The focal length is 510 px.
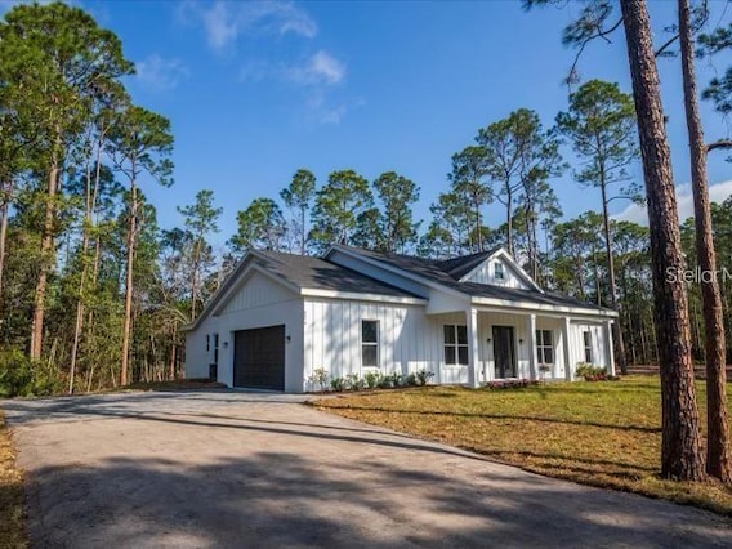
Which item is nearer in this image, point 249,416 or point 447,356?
point 249,416

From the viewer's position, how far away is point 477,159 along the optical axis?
108ft

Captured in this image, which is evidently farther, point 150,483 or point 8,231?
point 8,231

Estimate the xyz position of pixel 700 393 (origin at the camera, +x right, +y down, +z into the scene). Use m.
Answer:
(8.47, 3.02, 13.11)

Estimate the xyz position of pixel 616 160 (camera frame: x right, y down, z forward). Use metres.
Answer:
(11.79, -5.37, 24.25)

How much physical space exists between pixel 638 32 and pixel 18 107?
10586 mm

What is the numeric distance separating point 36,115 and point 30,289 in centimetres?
2223

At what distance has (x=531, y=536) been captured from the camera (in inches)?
150

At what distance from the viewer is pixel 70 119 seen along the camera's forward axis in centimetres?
1199

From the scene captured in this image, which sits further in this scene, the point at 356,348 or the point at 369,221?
the point at 369,221

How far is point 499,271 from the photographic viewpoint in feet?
67.6

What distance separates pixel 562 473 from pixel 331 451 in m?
2.76

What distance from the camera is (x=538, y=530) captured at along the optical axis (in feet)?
12.9

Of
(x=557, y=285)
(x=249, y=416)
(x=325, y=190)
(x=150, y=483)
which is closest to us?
(x=150, y=483)

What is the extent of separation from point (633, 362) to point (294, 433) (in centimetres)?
4386

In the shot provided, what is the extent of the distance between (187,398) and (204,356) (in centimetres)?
980

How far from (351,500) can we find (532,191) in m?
32.6

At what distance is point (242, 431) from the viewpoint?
7959mm

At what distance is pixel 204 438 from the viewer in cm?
731

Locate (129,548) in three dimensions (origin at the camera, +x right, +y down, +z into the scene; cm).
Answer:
(-163, 189, 345)

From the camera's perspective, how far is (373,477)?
17.6ft

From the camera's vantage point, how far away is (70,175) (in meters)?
27.7

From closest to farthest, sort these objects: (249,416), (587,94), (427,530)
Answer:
(427,530) < (249,416) < (587,94)
